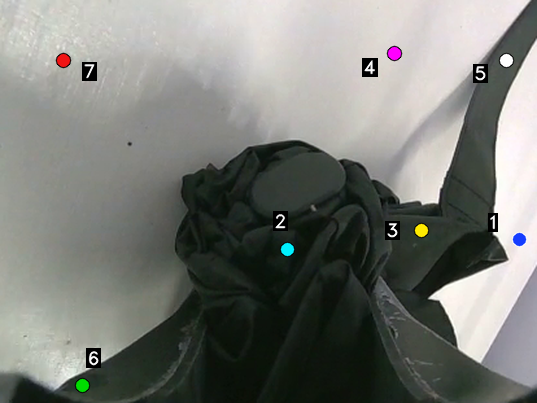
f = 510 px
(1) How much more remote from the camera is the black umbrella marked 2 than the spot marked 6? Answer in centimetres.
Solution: Approximately 4.6 centimetres
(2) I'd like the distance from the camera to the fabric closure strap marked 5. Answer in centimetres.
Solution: Approximately 24.5 centimetres
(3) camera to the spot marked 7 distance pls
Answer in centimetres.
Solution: Approximately 9.7 centimetres
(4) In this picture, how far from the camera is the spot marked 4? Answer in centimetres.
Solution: Approximately 17.9 centimetres
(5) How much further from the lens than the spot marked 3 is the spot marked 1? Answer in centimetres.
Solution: Approximately 30.2 centimetres
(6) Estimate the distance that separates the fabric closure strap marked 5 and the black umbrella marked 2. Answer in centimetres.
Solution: Approximately 18.7 centimetres
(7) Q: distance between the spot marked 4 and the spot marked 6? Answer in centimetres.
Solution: Approximately 14.9 centimetres
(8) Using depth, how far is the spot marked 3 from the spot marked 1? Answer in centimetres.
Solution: Approximately 36.1 centimetres
